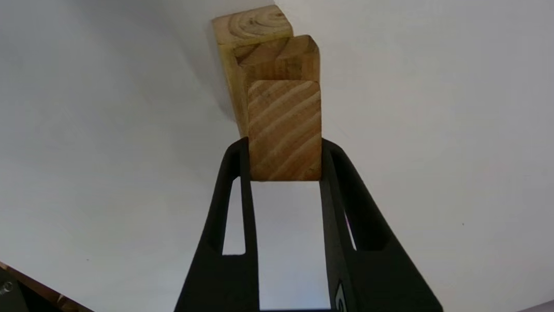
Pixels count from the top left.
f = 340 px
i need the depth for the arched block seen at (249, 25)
131 mm
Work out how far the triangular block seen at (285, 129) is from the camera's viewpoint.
109 mm
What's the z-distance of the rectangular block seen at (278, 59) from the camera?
113 mm
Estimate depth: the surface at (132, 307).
279 mm
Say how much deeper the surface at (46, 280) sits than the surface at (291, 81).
122 mm
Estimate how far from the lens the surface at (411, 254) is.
337 mm
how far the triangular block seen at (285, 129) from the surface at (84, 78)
100 mm
